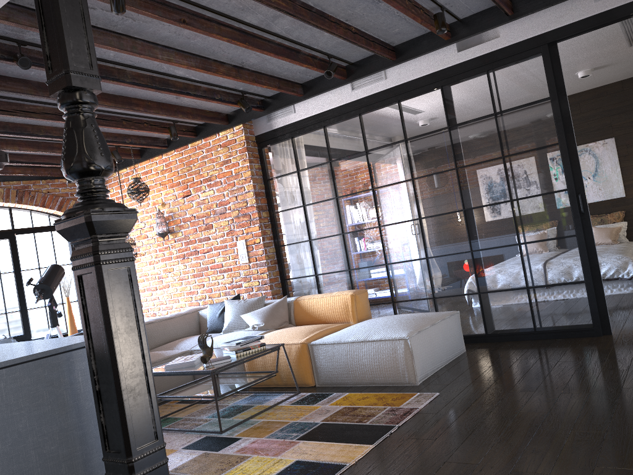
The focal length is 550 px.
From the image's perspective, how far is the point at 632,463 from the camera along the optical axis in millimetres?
2129

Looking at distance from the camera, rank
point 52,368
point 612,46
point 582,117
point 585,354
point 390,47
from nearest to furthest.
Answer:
point 52,368 < point 585,354 < point 390,47 < point 612,46 < point 582,117

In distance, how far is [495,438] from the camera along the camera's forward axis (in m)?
2.62

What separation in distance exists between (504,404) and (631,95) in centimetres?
645

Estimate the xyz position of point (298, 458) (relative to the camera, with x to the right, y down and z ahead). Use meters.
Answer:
(-0.09, 1.10, 2.78)

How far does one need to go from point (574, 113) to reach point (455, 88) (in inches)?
167

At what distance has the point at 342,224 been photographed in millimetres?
5604

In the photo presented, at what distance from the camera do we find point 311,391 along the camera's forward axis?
4.19 m

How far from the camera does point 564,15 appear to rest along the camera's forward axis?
4.28 m

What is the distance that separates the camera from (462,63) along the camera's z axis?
15.6 ft

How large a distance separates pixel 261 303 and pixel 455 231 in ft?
6.61

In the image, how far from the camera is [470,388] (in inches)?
139

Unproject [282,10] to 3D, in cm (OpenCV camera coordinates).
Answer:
(-22, -149, 354)

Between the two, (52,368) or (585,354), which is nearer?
(52,368)

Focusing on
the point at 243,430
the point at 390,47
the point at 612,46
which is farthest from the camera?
the point at 612,46

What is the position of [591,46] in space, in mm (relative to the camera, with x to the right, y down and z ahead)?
(2954, -2095, 5894)

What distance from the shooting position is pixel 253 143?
6.09m

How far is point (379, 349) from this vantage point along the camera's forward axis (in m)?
3.94

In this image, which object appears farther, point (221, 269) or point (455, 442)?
point (221, 269)

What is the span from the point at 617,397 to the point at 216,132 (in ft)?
15.5

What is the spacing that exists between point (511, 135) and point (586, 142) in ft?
13.9

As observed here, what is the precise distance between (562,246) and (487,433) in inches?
89.8

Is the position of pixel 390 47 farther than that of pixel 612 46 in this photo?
No
